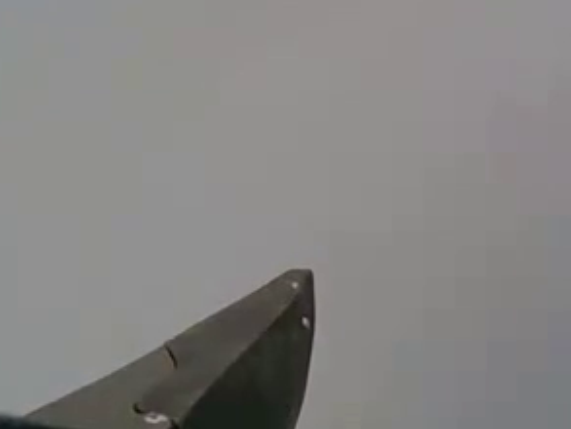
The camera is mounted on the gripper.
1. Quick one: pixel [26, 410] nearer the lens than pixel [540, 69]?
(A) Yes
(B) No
B
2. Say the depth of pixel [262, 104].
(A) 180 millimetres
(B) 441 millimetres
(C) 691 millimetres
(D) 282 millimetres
D
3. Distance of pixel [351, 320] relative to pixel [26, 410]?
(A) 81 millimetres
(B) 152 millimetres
B
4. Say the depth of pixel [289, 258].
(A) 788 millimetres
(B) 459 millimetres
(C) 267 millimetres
C
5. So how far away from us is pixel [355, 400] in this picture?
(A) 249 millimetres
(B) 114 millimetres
A
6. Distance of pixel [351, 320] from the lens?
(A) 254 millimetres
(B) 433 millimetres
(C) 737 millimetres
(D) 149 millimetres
A
